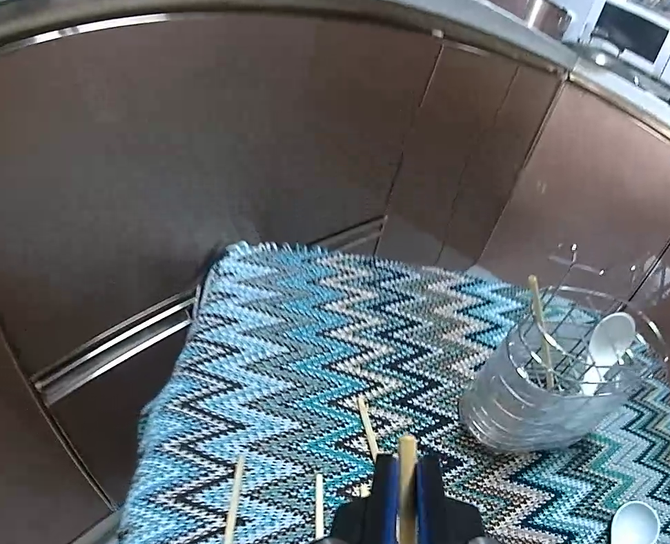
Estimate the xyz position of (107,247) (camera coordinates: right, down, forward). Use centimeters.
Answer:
(-21.1, -3.2, 35.2)

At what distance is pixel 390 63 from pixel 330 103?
0.10 meters

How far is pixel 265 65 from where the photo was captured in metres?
0.37

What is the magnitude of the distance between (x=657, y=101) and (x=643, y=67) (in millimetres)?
545

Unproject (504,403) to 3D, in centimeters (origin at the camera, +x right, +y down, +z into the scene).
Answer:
(12.9, 9.9, 29.2)

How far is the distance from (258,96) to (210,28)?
9.6 cm

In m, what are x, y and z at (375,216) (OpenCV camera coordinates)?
(0.064, -0.090, 0.684)

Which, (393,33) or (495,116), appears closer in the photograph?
(393,33)

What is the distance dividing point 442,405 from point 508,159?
803mm

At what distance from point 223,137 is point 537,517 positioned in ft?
1.44

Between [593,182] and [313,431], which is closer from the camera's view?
[313,431]

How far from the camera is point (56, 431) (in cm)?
38.1

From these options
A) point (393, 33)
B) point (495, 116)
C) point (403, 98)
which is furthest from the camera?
point (495, 116)

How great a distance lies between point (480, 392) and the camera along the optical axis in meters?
0.31

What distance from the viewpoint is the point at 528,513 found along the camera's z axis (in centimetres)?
27.3

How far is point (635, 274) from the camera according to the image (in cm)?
91.1

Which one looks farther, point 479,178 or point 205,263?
point 479,178

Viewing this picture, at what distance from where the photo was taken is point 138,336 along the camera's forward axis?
0.43m

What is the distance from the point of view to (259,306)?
412mm

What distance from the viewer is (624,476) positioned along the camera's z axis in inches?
12.03

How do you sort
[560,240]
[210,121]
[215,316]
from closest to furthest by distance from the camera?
[210,121] → [215,316] → [560,240]

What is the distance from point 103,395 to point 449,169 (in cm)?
68.1

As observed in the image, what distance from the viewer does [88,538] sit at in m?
0.50
